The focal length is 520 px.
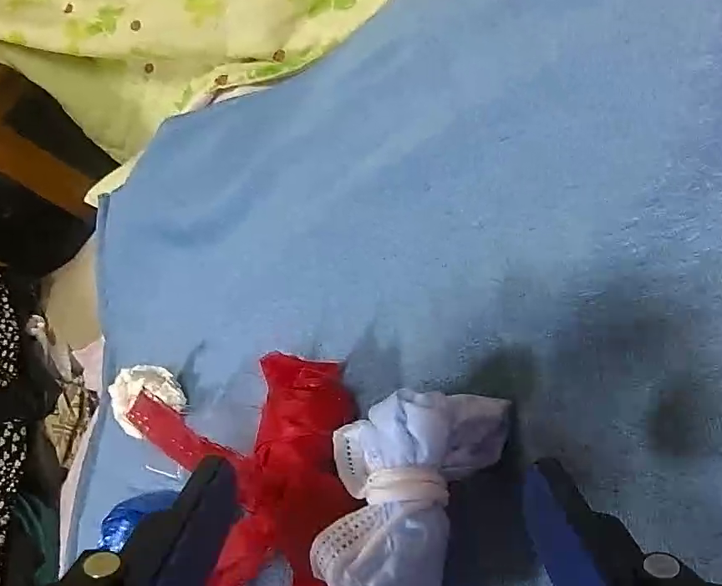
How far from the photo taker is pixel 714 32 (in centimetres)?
15.6

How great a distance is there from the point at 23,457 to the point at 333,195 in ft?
1.834

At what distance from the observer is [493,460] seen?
0.493 feet

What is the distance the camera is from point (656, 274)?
141 millimetres

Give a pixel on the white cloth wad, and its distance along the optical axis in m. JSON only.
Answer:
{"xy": [406, 521], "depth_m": 0.128}

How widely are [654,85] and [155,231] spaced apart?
50.5 centimetres

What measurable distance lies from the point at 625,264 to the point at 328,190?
8.76 inches

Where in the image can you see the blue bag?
(124,521)

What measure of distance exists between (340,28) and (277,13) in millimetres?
107

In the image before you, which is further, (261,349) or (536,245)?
(261,349)

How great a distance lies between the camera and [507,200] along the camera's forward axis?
20.5 centimetres

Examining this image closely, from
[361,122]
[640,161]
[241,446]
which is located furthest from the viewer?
[361,122]

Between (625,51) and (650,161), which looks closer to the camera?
(650,161)

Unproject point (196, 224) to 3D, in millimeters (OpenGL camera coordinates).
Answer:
(-165, 70, -497)

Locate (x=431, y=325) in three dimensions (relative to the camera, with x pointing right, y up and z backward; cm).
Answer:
(2.8, -1.3, -20.6)

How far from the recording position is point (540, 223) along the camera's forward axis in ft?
0.610

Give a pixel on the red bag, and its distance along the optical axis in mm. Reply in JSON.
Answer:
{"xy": [289, 445], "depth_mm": 184}

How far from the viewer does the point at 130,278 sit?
1.853 feet

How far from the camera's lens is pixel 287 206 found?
0.375 m

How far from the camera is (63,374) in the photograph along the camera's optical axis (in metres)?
0.683
